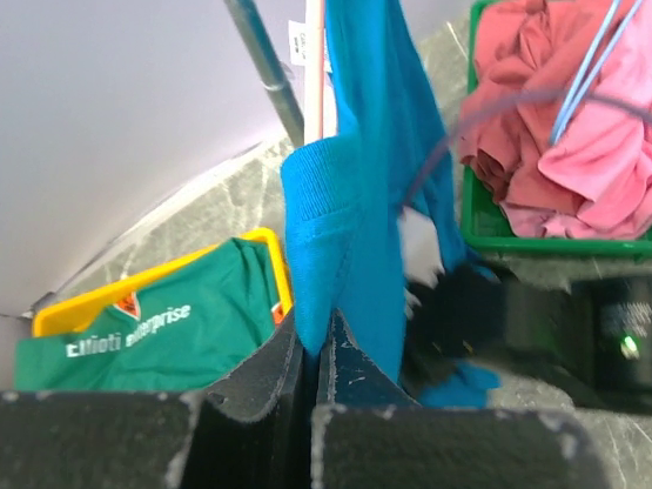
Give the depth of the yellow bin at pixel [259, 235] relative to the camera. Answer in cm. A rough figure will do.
61
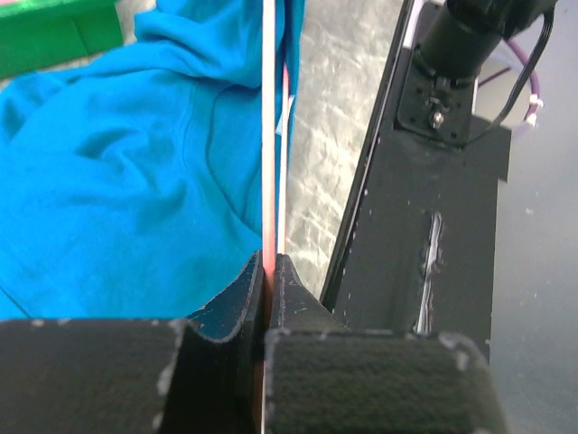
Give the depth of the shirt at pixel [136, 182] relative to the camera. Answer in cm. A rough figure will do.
20
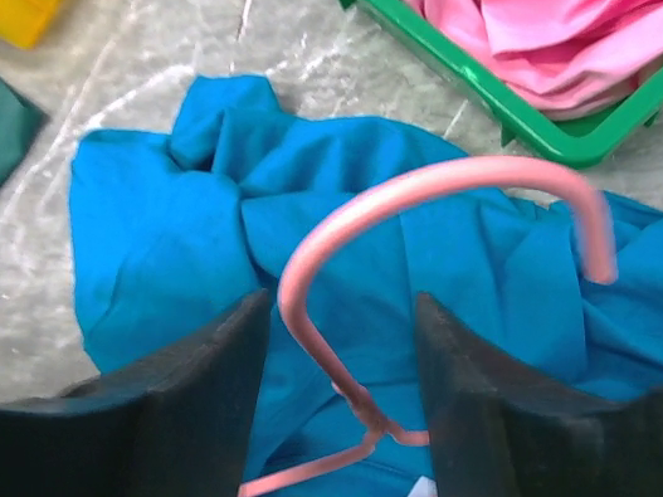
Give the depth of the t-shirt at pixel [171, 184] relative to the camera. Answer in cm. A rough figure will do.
27
